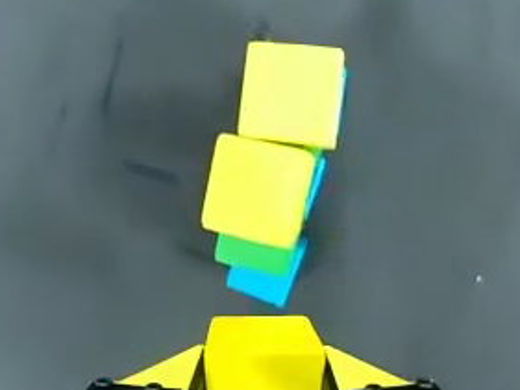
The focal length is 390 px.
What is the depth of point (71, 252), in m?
0.235
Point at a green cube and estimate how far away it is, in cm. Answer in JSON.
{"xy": [237, 252], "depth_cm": 15.3}
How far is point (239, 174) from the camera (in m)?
0.119
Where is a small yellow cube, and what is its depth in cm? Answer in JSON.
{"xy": [263, 361], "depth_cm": 9.4}
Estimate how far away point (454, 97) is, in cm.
18.6
